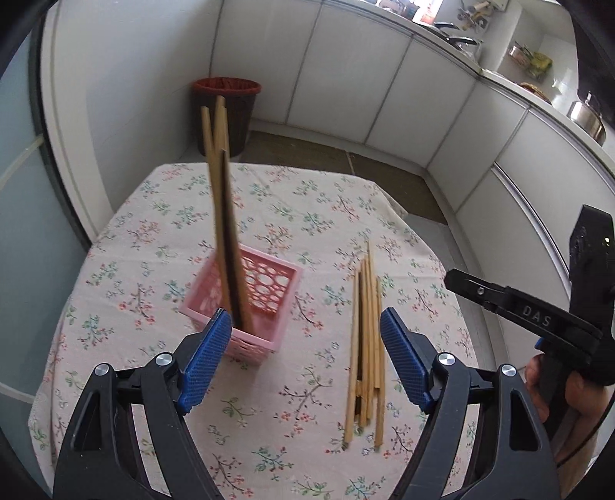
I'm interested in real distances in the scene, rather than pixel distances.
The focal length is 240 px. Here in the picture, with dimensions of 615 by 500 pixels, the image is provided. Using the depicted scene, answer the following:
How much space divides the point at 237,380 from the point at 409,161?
130.2cm

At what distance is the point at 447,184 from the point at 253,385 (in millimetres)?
1185

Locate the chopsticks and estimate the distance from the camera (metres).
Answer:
(365, 331), 0.285 metres

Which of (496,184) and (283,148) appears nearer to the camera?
(496,184)

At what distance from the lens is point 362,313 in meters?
0.301

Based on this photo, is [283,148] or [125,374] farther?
[283,148]

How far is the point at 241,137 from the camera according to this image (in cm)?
84.4

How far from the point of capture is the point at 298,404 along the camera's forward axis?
0.704 feet

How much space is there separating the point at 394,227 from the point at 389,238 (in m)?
0.033

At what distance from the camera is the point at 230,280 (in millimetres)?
193

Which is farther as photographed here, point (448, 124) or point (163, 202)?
point (448, 124)

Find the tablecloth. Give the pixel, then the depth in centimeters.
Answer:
(288,215), 37.3 centimeters

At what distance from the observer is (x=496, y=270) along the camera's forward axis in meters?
0.670

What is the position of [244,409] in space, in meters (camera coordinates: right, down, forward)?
(-0.064, 0.160, 0.197)

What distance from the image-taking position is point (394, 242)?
0.414 meters

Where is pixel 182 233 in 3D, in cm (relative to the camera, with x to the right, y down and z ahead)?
(-17.9, -2.6, 30.5)

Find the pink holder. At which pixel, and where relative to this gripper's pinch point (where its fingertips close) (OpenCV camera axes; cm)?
(266, 322), offset (-4.7, 4.6, 13.3)

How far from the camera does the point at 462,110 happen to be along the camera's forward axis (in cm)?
84.0

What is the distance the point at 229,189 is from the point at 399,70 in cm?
105.7

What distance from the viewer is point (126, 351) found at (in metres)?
0.189

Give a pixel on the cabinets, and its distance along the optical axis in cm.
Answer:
(346,77), 81.2 cm
